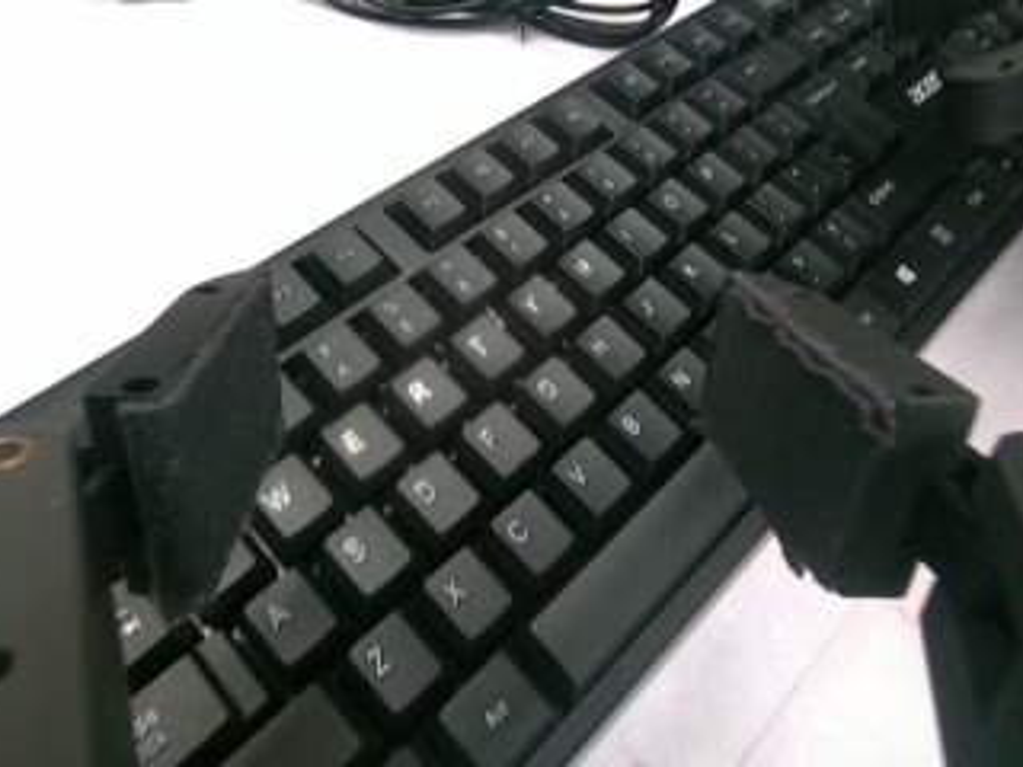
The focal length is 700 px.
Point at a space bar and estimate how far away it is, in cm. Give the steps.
Position in the image: (589, 621)
Edges: (607, 544), (664, 599)
Apparent size = √((664 − 607)² + (599 − 544)²) = 79 px
Real size ≈ 1.6 cm
Depth = focal length × real size ÷ apparent size = 700 × 1.6 ÷ 79 = 14.2 cm
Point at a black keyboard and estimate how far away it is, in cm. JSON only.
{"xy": [506, 525], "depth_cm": 14.4}
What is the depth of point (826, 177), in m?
0.21
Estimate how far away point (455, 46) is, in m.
0.25
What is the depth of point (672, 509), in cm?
15.2
